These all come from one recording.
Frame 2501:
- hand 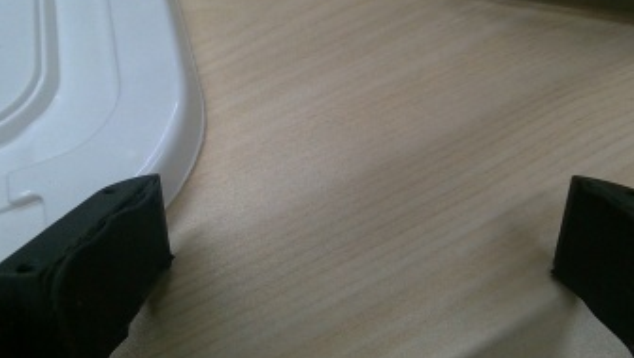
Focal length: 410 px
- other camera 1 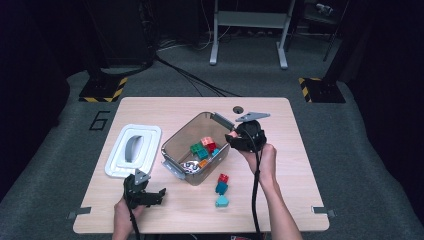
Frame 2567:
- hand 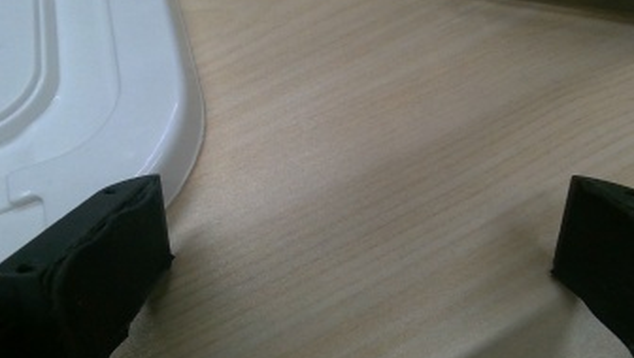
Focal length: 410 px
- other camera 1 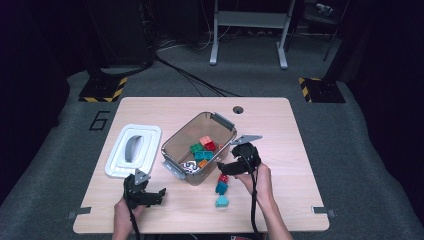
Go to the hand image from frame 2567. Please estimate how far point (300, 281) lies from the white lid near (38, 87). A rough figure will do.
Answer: 9 cm
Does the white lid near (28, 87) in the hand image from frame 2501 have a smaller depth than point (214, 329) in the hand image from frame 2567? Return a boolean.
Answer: false
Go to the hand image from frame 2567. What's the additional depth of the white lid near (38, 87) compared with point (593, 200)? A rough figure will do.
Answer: 4 cm
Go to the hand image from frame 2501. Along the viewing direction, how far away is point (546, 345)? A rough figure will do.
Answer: 9 cm
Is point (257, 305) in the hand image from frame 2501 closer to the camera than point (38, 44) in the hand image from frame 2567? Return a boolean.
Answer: true
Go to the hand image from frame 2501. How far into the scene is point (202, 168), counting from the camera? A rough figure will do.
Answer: 11 cm
